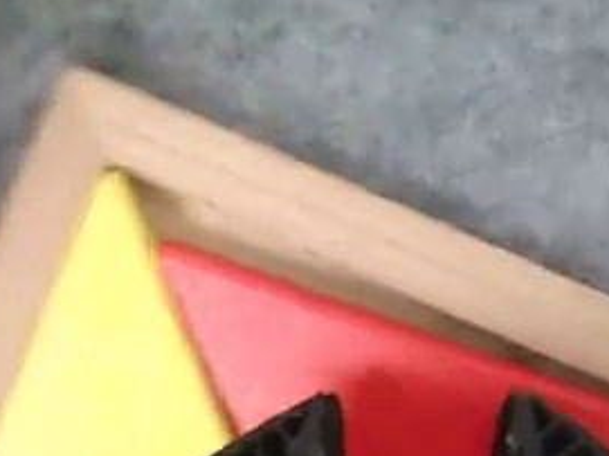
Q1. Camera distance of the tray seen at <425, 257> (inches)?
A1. 5.1 inches.

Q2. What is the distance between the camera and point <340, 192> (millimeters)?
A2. 129 millimeters.

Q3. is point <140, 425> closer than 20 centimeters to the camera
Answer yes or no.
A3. Yes.

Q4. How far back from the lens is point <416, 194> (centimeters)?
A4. 13.9 centimeters.

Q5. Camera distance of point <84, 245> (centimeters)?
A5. 13.4 centimeters.

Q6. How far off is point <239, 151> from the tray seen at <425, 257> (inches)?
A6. 1.1 inches.

